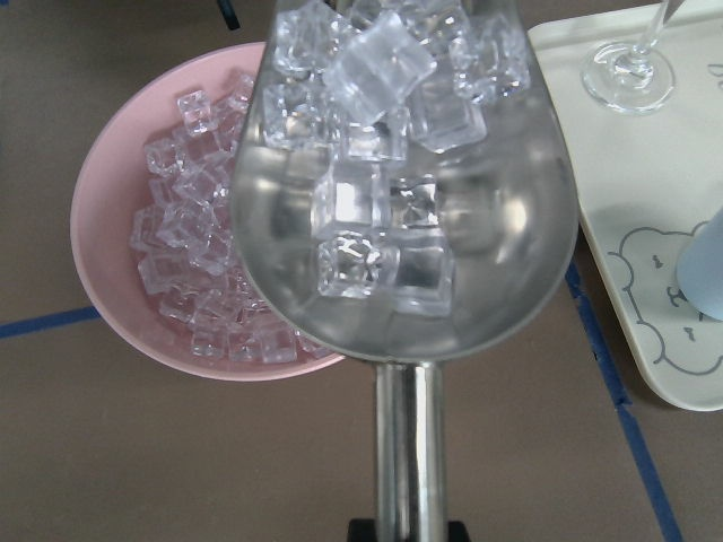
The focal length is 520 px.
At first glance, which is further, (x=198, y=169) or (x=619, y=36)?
(x=619, y=36)

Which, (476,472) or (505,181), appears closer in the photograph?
(505,181)

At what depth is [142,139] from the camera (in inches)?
12.38

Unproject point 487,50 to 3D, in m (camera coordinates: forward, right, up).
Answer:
(0.178, 0.042, 0.075)

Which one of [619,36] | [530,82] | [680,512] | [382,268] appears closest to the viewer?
[382,268]

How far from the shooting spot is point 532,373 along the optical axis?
0.328m

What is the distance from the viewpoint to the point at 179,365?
261mm

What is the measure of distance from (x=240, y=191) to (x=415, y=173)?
55 millimetres

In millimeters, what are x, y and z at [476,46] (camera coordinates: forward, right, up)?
(178, 39, 76)

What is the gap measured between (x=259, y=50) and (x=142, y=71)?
17.2cm

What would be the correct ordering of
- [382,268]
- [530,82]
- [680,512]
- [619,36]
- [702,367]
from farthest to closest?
[619,36]
[702,367]
[680,512]
[530,82]
[382,268]

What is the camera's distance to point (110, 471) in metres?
0.315

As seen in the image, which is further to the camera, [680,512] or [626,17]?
[626,17]

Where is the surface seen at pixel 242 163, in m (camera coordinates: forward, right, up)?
(0.160, -0.037, 0.033)

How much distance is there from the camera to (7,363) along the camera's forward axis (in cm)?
34.1

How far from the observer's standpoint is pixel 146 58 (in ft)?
1.408

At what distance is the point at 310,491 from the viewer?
308 millimetres

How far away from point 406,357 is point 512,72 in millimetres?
106

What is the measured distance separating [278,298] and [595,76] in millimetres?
368

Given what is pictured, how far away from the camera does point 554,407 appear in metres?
0.320

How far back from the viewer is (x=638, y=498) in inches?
11.85

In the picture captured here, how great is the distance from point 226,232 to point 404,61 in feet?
0.552

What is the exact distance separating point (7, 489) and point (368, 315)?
0.299 m
